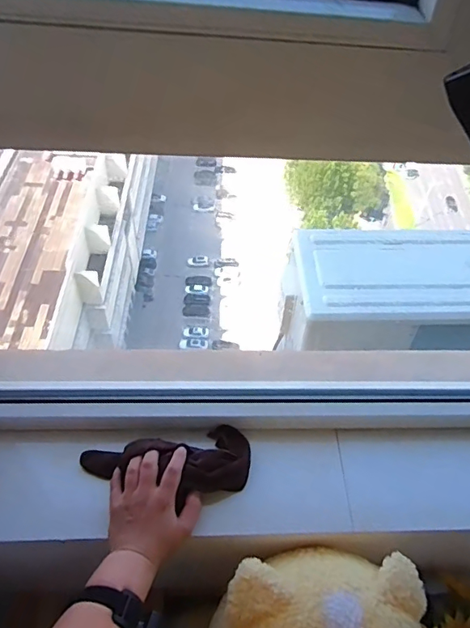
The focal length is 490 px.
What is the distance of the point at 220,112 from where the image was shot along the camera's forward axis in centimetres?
35.7

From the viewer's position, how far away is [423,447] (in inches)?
27.60

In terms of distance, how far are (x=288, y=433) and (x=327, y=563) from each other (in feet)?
0.626

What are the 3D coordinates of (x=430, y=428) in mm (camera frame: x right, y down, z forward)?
(278, 162, 685)

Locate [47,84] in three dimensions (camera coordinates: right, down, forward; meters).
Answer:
(-0.124, -0.152, 0.329)

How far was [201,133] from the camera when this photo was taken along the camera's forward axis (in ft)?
1.186

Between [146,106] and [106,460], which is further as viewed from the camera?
[106,460]

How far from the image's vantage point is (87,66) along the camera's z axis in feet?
1.064

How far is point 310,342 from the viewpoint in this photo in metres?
0.943

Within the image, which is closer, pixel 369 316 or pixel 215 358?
pixel 215 358

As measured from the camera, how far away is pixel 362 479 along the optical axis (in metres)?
0.742

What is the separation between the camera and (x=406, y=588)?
0.558 m

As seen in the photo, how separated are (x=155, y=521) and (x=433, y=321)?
63.0 centimetres

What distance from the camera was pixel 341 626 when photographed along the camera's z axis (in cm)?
51.9

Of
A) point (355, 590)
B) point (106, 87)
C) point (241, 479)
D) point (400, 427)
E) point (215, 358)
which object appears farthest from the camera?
point (215, 358)

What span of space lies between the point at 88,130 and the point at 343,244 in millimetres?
759

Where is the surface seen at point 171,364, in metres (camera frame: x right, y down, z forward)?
(-0.104, 0.083, 0.809)

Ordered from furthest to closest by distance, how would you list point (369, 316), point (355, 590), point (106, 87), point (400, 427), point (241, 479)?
point (369, 316), point (400, 427), point (241, 479), point (355, 590), point (106, 87)

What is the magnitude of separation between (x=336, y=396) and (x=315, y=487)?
15.6 centimetres

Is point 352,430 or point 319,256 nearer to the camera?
point 352,430

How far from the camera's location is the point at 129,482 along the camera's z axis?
0.585 m

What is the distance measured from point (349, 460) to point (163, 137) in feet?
1.872

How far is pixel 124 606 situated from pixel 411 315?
672mm
